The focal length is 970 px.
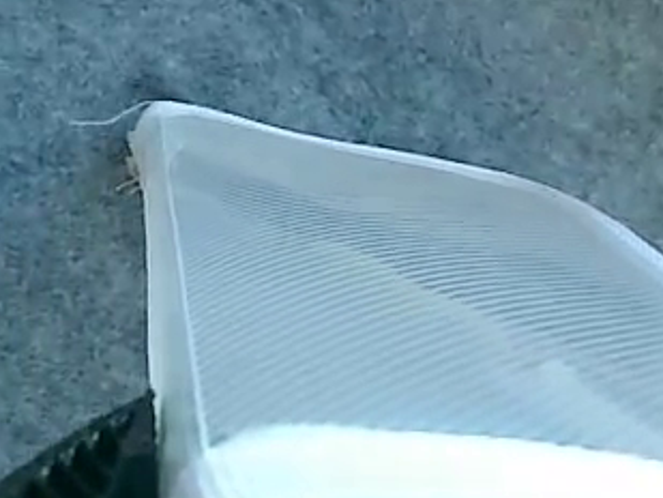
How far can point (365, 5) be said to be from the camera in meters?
0.32

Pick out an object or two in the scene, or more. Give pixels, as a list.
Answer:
- pouch (428, 329)

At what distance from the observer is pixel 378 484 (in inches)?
4.27

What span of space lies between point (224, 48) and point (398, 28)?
0.06 m

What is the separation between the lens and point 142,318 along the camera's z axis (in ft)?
0.92

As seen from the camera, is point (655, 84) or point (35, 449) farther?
point (655, 84)

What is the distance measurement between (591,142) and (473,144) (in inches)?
1.51

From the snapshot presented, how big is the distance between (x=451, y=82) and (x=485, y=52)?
0.02 metres

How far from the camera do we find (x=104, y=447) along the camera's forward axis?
0.12 m

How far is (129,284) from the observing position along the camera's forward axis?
0.28 metres

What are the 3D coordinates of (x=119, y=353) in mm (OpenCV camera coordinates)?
(-61, 30, 275)

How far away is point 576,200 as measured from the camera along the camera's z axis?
31.6 centimetres

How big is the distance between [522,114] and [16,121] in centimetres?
15.8

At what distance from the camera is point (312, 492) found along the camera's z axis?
0.349ft

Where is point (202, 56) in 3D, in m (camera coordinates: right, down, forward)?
(-0.040, -0.060, 0.301)

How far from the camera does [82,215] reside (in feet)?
0.93
